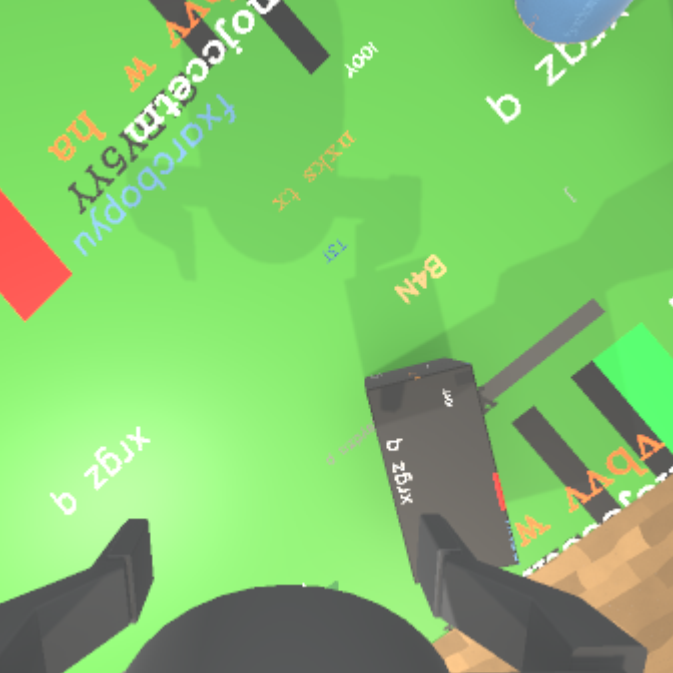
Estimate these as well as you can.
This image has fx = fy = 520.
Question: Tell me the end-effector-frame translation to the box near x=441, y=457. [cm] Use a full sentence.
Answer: Seen from the gripper's frame, the fingertips reach the box by moving 6.3 cm right, 0.5 cm up and 5.7 cm forward.

